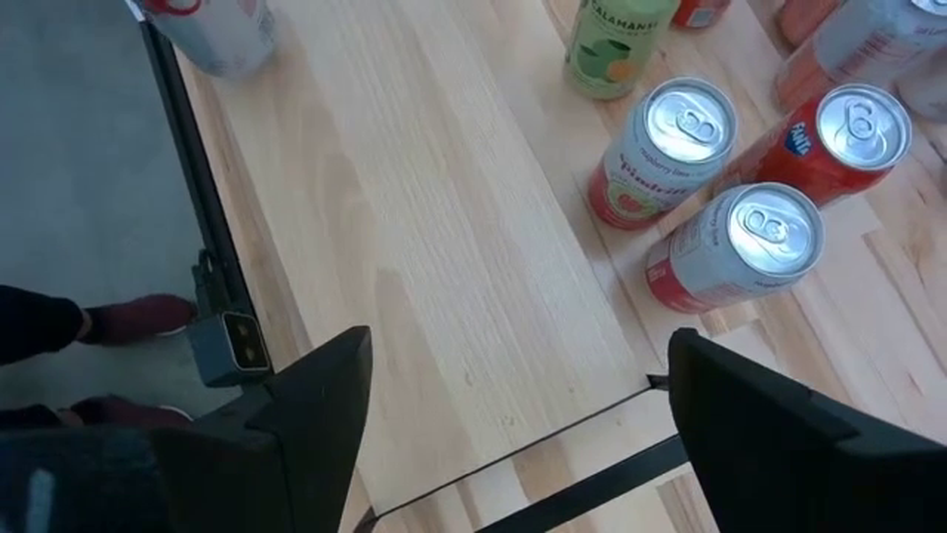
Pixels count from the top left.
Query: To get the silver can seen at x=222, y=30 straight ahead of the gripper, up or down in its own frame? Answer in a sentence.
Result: You'd move up.
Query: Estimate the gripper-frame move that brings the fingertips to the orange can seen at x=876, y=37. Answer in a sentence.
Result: Go 25.1 cm right, 8.9 cm up and 25.1 cm forward.
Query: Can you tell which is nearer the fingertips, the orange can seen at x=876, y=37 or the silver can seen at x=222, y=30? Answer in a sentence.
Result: The silver can — that one's closer.
